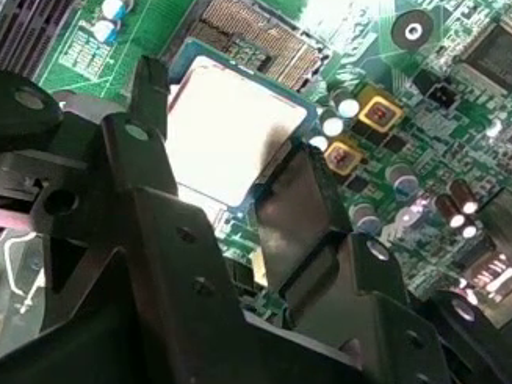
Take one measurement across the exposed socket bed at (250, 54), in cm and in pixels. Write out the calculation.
Physical span ≈ 4.2 cm
Edges: (187, 14), (303, 87)
Span in pixels = √((303 − 187)² + (87 − 14)²) = 137 px
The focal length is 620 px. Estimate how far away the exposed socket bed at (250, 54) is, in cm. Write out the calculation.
Depth = focal length × physical span ÷ span in pixels = 620 × 4.2 ÷ 137 = 19.0 cm
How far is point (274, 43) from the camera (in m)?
0.180
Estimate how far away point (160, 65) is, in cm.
14.4
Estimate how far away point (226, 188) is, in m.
0.159
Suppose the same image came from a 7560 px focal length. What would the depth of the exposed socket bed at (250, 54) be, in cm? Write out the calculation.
Depth = focal length × physical span ÷ span in pixels = 7560 × 4.2 ÷ 137 = 231.8 cm
